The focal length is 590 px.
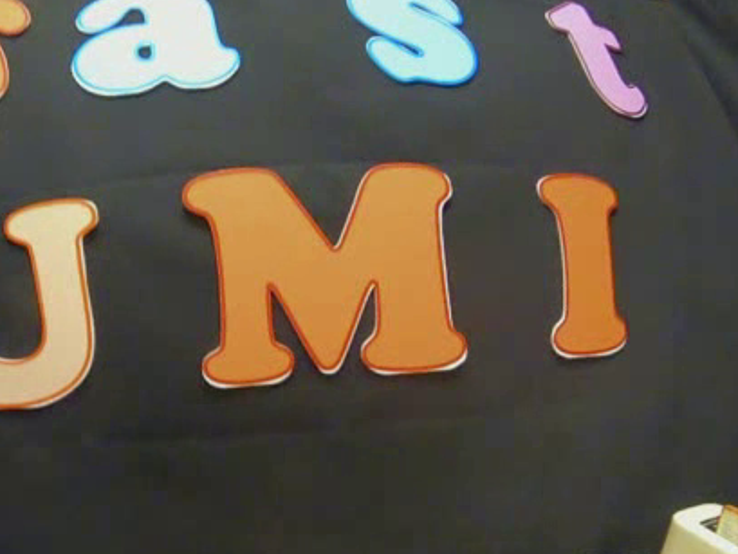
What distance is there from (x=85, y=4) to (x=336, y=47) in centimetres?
36.4

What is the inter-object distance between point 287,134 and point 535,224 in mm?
361

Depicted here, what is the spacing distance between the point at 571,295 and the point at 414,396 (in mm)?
288

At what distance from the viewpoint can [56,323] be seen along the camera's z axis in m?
0.67

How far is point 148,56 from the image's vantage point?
720 mm

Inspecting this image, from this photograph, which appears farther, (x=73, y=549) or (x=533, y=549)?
(x=533, y=549)

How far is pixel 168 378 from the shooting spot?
2.260ft

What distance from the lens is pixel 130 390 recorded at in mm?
680

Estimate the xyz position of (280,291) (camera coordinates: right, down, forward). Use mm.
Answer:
(-111, 21, 718)

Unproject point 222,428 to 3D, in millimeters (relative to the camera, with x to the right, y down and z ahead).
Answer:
(-184, 221, 699)

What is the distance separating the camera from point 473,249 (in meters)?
0.78

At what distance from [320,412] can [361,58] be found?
1.789ft

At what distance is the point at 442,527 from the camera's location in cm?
74.3

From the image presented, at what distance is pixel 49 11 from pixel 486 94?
2.089 ft

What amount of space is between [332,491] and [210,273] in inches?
14.15

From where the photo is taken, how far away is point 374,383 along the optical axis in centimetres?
73.7

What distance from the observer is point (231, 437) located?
700 mm

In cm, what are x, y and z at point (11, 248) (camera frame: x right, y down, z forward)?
(-46.5, -6.2, 66.6)

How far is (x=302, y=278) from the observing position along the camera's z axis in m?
0.72

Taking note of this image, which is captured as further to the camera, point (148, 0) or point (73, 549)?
point (148, 0)

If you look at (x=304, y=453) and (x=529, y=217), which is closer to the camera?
(x=304, y=453)
